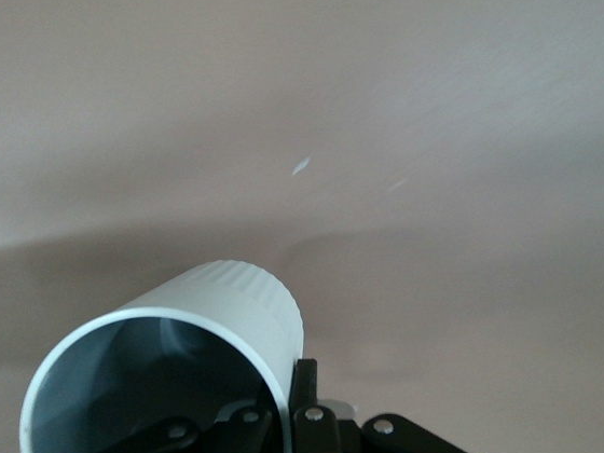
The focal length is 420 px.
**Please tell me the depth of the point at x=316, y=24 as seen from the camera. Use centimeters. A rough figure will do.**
27

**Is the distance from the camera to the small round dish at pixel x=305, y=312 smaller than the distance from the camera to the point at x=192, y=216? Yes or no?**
Not in frame

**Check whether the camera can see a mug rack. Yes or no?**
No

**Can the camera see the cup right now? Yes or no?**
Yes

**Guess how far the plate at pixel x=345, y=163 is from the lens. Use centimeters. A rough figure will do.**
Not in this picture

